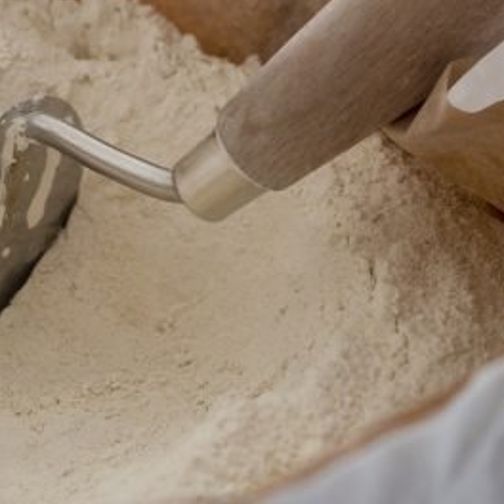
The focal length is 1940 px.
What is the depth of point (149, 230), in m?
0.485
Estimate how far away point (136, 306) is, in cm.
47.3
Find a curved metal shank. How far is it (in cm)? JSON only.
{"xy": [102, 155], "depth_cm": 45.7}
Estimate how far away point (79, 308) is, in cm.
47.5
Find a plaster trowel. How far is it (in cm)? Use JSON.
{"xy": [304, 81], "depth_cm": 41.9}
